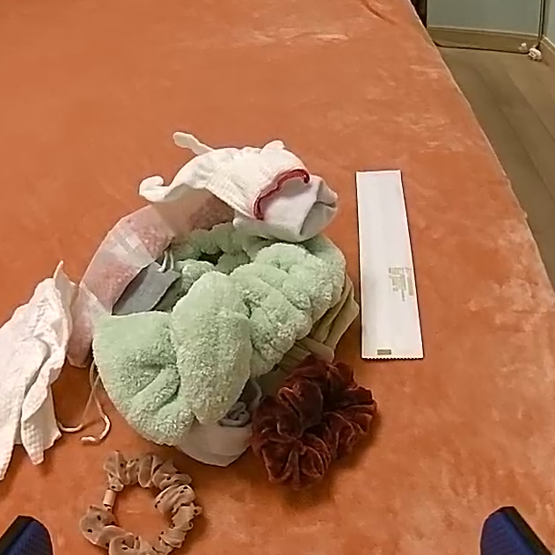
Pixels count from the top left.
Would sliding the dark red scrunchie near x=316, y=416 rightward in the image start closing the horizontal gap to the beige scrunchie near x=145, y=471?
no
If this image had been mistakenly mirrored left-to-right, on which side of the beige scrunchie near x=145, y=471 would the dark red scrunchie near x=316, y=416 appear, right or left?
left
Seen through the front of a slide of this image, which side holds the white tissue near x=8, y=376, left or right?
left
